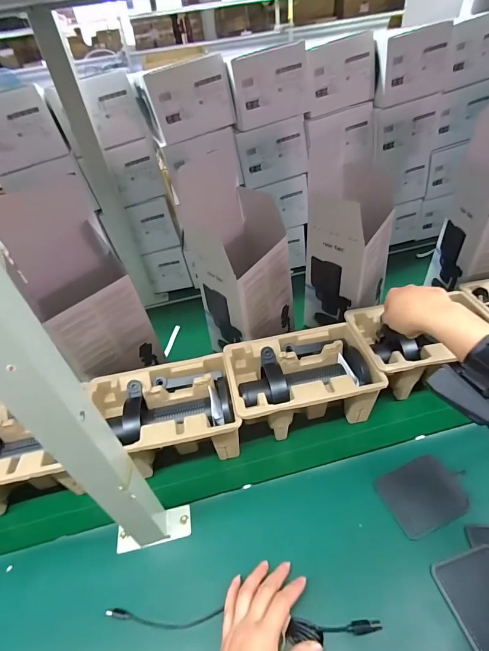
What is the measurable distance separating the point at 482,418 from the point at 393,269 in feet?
2.20

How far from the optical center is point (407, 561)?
41.2 cm

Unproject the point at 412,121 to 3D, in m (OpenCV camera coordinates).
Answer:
(0.366, -0.445, 0.739)

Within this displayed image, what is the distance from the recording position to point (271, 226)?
1.980 ft

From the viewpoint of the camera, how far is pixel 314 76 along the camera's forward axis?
65.8 centimetres

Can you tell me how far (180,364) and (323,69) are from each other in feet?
2.06

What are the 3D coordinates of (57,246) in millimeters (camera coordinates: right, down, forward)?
(-427, -180, 775)

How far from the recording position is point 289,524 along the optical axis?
0.47 metres

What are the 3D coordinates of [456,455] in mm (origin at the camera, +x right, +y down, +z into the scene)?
(303, 186, 485)

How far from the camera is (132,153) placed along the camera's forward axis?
0.69 m

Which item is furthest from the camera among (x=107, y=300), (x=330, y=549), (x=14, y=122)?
(x=14, y=122)

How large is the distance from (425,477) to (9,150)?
0.88m

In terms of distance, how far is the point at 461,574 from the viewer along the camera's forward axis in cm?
39.3

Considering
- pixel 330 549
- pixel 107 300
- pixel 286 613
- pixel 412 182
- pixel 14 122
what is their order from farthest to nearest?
pixel 412 182 → pixel 14 122 → pixel 107 300 → pixel 330 549 → pixel 286 613

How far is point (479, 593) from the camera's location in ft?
1.24

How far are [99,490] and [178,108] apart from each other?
0.63 metres

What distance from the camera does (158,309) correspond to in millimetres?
826

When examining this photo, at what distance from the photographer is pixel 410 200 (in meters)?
0.86

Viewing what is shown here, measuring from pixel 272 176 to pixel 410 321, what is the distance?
0.49 metres

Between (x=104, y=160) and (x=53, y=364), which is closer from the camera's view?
(x=53, y=364)

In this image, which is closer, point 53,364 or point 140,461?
point 53,364

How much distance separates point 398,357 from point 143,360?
0.45 metres

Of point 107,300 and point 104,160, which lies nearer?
point 107,300
